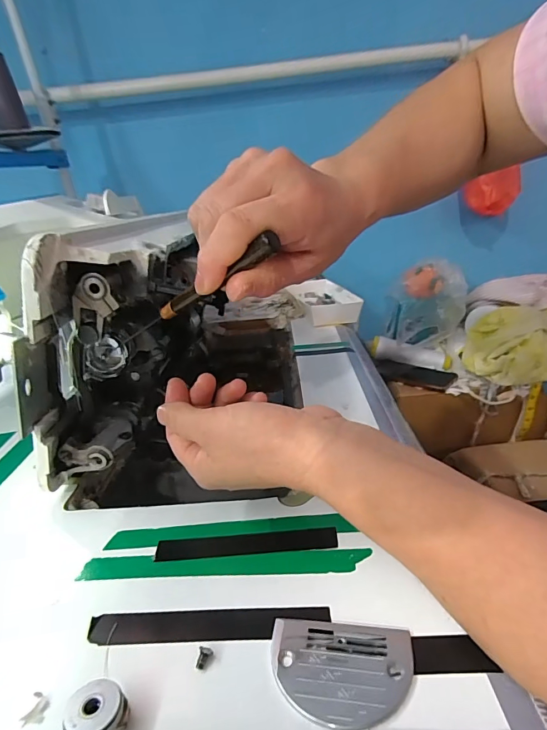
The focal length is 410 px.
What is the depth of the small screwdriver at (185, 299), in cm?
24.4
